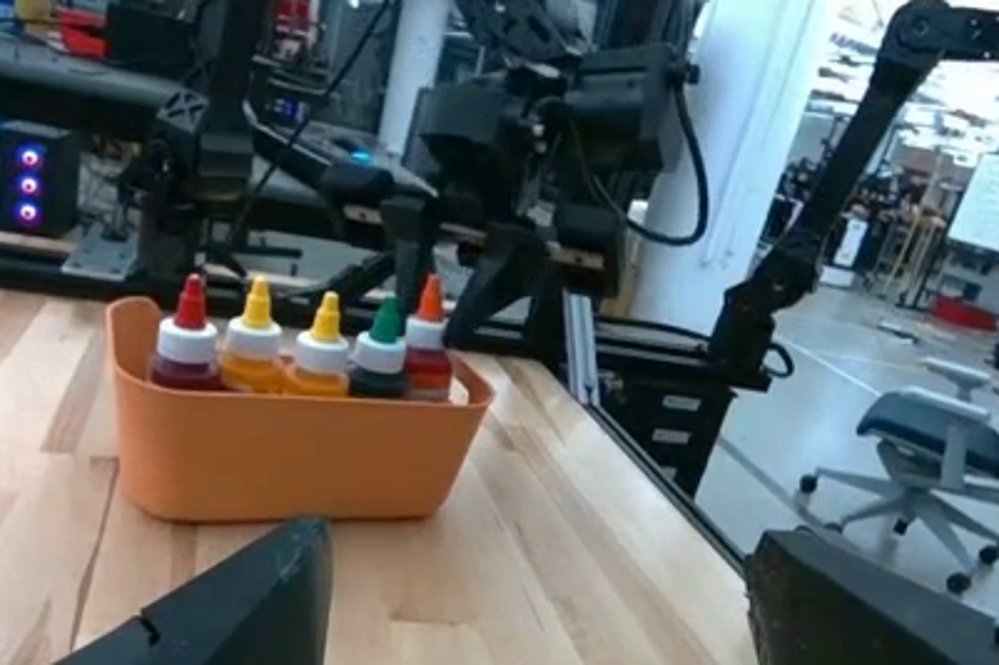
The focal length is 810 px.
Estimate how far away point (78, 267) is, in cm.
71.3
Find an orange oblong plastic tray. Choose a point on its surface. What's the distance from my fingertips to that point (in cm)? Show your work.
Where the fingertips would meet: pixel (550, 554), depth ≈ 11.0 cm
Orange oblong plastic tray: pixel (232, 457), depth ≈ 41.5 cm
Forward = object depth - fingertip depth = 41.5 - 11.0 = 30.5 cm
Right of the fingertips ≈ -13.5 cm
Down from the fingertips ≈ 0.4 cm
Straight-line distance = √(forward² + right² + down²) = √(30.5² + (-13.5)² + 0.4²) = 33.4 cm
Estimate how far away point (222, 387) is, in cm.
43.8
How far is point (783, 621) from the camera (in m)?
0.10
